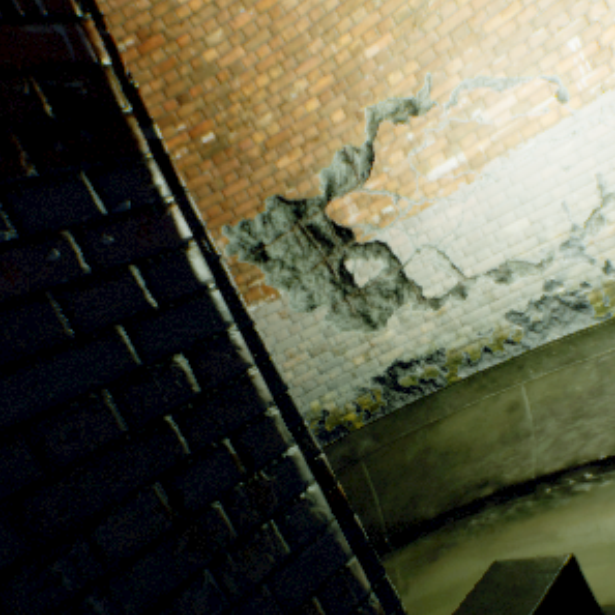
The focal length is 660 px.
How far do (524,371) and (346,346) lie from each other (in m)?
1.71

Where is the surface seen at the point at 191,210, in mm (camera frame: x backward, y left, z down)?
(-1725, 272, -228)

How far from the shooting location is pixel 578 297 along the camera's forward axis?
18.1ft

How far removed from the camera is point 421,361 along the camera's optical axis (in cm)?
627

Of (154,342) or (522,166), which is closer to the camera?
(154,342)

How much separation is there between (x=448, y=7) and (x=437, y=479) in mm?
3777

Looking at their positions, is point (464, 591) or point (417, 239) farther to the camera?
point (417, 239)

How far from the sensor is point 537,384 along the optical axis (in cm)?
563

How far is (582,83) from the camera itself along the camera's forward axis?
5.04m

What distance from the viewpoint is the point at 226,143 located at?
624cm

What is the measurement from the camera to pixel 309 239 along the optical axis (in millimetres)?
6392

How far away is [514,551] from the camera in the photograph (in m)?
3.87

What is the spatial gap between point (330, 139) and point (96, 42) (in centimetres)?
487

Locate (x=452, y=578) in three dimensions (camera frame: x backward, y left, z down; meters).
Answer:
(-3.96, -0.92, 1.73)

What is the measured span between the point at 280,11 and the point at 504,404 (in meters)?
3.74

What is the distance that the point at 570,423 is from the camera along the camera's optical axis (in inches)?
197

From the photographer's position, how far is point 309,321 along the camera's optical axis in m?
6.46

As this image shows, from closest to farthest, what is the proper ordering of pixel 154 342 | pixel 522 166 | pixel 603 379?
pixel 154 342 → pixel 603 379 → pixel 522 166

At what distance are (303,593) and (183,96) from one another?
17.5ft

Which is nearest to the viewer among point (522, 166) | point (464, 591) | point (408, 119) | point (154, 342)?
point (154, 342)

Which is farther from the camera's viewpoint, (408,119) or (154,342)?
(408,119)

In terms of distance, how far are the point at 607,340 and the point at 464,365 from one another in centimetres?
135

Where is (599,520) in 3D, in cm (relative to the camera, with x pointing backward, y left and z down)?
(-368, -176, 129)
